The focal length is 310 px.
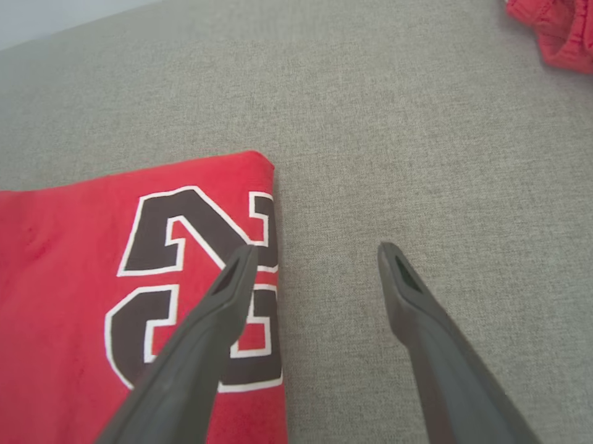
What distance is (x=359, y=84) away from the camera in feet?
0.663

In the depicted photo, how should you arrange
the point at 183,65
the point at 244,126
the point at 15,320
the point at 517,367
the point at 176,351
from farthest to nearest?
the point at 183,65, the point at 244,126, the point at 15,320, the point at 517,367, the point at 176,351

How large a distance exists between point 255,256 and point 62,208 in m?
0.128

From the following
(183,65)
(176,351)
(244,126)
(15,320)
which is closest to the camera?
(176,351)

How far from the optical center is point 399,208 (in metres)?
0.159

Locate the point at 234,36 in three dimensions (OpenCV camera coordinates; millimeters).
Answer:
(-49, -150, 260)

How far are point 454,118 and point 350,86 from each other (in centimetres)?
6.9

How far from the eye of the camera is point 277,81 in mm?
219

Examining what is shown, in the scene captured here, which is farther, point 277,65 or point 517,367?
point 277,65

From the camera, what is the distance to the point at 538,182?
0.487 ft

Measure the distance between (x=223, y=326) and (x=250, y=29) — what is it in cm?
25.8

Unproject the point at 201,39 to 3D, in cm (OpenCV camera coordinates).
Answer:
(-7.8, -15.1, 26.9)

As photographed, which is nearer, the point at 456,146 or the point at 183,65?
the point at 456,146

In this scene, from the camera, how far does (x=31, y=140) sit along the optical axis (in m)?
0.253

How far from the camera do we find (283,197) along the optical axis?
0.582 feet

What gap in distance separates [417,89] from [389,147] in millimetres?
48

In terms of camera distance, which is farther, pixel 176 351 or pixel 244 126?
pixel 244 126

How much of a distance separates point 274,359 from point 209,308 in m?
0.061

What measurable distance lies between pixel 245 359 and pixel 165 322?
36 millimetres

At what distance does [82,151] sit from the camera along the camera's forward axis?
23.2 cm

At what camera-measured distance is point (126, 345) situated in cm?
12.7

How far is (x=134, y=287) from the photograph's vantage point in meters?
0.139

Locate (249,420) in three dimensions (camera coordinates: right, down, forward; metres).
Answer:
(-0.019, 0.079, 0.116)
